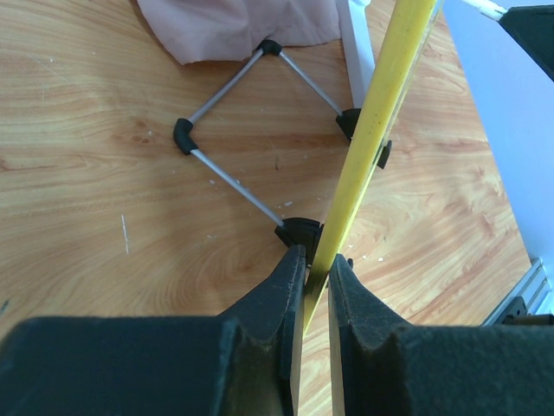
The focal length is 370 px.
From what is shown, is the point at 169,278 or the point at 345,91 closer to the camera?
the point at 169,278

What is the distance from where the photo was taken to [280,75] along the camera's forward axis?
351 mm

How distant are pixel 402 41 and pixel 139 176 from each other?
7.82 inches

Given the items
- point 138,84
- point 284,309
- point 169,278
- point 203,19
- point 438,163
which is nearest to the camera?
point 284,309

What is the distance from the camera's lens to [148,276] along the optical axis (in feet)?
0.742

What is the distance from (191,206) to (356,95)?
24.4 centimetres

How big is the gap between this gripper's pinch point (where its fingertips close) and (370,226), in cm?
24.1

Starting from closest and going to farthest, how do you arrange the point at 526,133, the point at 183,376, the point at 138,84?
the point at 183,376, the point at 138,84, the point at 526,133

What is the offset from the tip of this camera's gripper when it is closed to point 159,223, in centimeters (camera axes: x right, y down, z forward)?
(-8.8, -1.1, 9.2)

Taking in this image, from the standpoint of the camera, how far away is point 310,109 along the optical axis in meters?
0.365

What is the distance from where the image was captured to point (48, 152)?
212 mm

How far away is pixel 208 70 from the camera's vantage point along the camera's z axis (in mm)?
297

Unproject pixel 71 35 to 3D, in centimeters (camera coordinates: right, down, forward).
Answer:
(-12.3, -10.3, 23.8)

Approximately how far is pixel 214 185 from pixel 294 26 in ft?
0.674

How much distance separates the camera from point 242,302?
92mm

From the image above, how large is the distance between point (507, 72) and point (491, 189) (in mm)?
267

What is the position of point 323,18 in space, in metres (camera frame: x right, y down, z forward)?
(0.052, -0.210, 0.411)

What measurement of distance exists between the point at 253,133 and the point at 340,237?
21.3 cm

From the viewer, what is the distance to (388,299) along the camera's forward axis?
36.1 cm

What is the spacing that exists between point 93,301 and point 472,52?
841 mm

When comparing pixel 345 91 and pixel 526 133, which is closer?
pixel 345 91

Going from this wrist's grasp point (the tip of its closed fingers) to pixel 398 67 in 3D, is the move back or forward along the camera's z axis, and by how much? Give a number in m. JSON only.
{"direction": "back", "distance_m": 0.071}

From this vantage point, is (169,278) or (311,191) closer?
(169,278)

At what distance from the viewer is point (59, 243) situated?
8.00 inches

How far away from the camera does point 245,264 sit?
27.0 centimetres

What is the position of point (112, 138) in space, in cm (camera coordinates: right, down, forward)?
(-9.8, -4.2, 23.6)

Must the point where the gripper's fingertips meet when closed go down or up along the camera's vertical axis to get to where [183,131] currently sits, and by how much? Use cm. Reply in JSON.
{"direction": "up", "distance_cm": 7.2}
